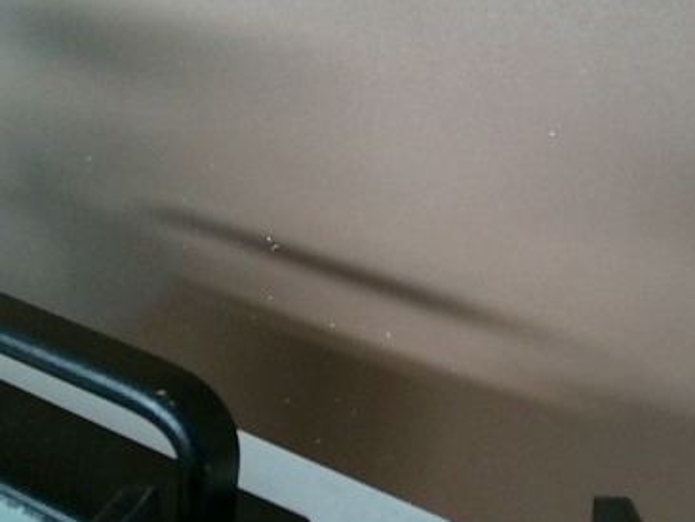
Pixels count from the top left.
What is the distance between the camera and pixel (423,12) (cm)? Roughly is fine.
approximately 25 centimetres
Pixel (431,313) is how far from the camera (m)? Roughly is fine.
approximately 0.28 metres
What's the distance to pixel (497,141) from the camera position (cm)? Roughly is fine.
approximately 25 centimetres
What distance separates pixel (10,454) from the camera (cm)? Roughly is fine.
approximately 17 centimetres
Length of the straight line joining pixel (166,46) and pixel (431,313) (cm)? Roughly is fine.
approximately 15 centimetres
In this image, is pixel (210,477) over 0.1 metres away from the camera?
yep
